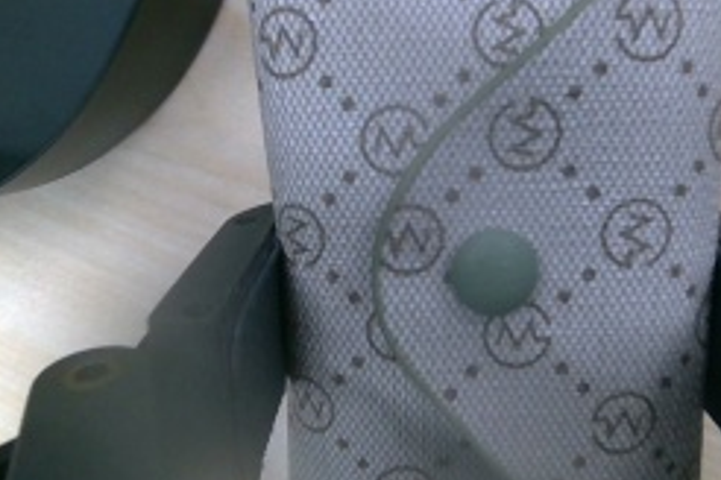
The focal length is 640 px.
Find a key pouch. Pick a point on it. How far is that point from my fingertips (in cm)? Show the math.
Where the fingertips would meet: pixel (473, 256), depth ≈ 11.2 cm
Key pouch: pixel (496, 57), depth ≈ 7.3 cm
Ahead = object depth − fingertip depth = 7.3 − 11.2 = -3.9 cm
Right of the fingertips ≈ -0.1 cm
Down from the fingertips ≈ -2.6 cm
Total distance = √(ahead² + right² + down²) = √((-3.9)² + (-0.1)² + (-2.6)²) = 4.7 cm
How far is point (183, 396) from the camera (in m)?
0.068
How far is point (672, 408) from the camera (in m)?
0.082
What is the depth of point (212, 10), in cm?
12.9
